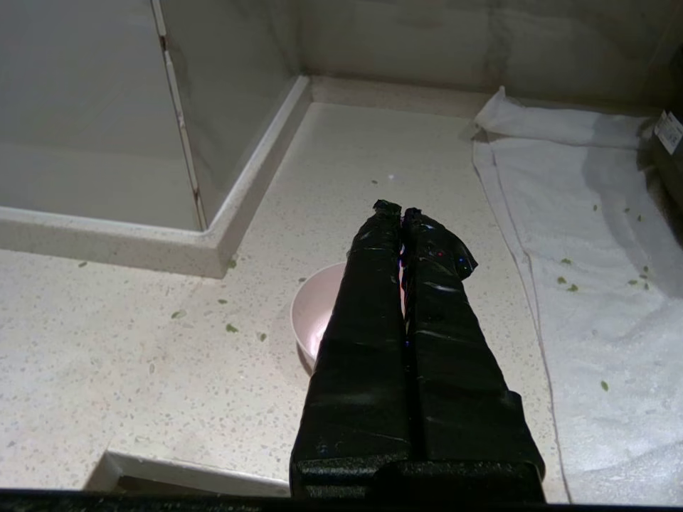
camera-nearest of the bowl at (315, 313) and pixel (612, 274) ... the bowl at (315, 313)
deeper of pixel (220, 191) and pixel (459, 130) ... pixel (459, 130)
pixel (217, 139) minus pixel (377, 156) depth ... -20cm
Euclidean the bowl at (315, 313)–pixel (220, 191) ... 16cm
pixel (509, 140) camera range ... 64cm
